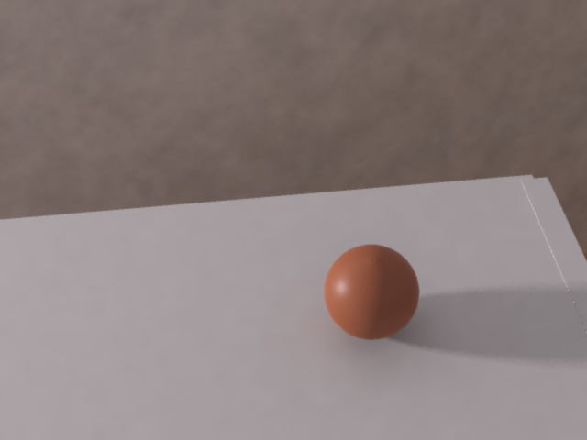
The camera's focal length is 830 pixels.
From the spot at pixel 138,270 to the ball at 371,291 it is 13 centimetres.
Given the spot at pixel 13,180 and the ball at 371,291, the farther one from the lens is the spot at pixel 13,180.
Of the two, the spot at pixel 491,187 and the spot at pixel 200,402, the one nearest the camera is the spot at pixel 200,402.
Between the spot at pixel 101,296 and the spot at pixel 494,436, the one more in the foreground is the spot at pixel 494,436.
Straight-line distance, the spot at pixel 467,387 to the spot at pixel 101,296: 18 centimetres.
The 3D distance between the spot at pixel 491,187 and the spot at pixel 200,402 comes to 20 centimetres.
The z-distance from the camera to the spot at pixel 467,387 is 36 centimetres.
